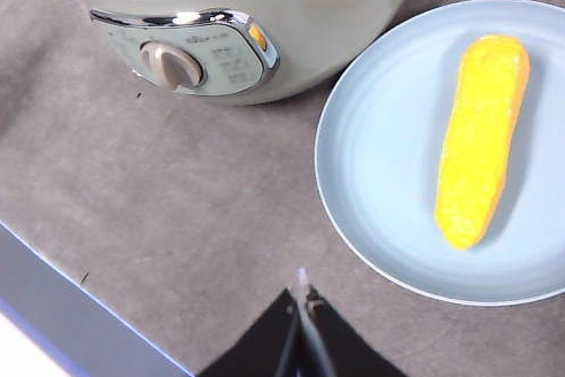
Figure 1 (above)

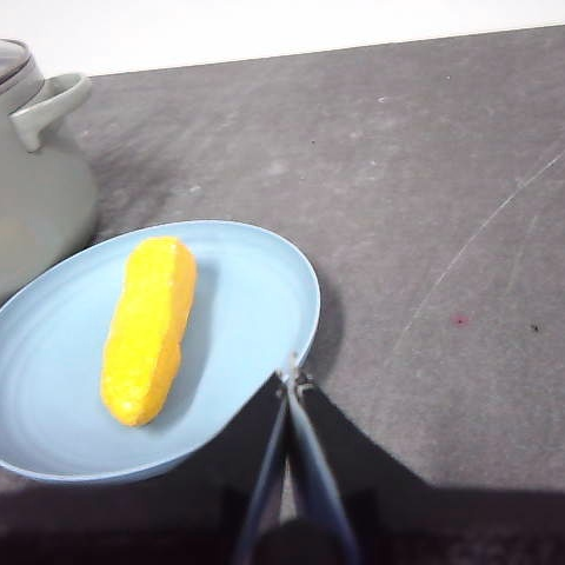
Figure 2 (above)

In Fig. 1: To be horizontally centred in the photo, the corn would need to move left.
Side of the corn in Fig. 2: left.
